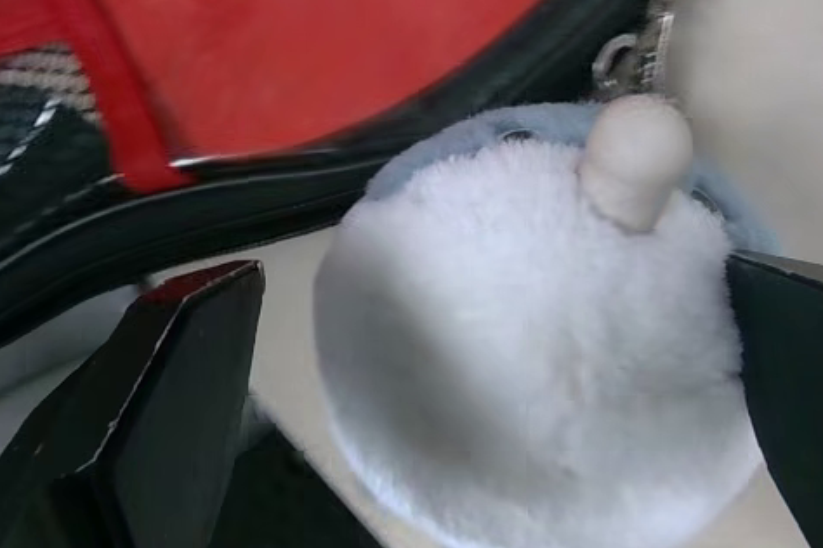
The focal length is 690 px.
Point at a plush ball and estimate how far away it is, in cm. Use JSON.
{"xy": [535, 356], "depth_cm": 9.1}
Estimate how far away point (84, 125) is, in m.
0.150
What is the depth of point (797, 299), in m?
0.082
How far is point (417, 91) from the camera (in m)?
0.142
